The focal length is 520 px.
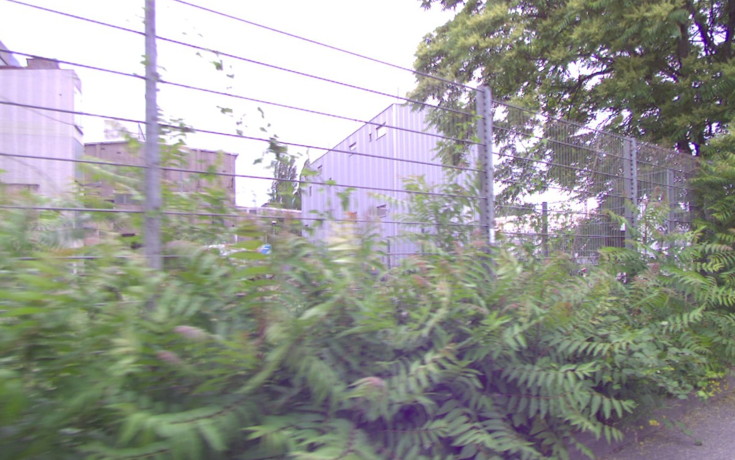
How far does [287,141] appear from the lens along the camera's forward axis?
9.55 ft

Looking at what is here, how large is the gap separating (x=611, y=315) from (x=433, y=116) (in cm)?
269

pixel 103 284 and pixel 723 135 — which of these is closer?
pixel 103 284

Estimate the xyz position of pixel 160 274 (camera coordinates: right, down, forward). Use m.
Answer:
(-0.81, 0.17, 2.04)

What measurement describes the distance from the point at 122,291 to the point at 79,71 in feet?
2.99

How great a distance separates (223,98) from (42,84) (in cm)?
78

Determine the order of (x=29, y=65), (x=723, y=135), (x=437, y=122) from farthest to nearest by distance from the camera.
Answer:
(x=723, y=135) → (x=437, y=122) → (x=29, y=65)

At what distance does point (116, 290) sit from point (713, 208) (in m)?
7.23

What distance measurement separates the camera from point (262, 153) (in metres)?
2.82

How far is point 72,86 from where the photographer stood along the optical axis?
2171 millimetres

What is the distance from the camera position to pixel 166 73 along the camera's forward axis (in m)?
2.49

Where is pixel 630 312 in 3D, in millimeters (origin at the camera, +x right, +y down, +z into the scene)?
(2463, 747, 4913)

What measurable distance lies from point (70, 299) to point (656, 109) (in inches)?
375

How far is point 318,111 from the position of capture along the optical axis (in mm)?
3091

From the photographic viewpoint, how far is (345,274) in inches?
123

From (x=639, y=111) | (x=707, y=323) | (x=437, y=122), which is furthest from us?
(x=639, y=111)

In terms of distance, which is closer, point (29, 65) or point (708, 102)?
point (29, 65)

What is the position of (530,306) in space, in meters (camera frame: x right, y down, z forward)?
(1.39, 0.63, 4.47)

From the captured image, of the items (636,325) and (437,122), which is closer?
(437,122)

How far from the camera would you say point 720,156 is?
22.8 ft

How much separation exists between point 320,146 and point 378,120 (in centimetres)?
50

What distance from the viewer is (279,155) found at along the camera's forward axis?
2857mm

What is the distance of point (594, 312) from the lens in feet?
16.4
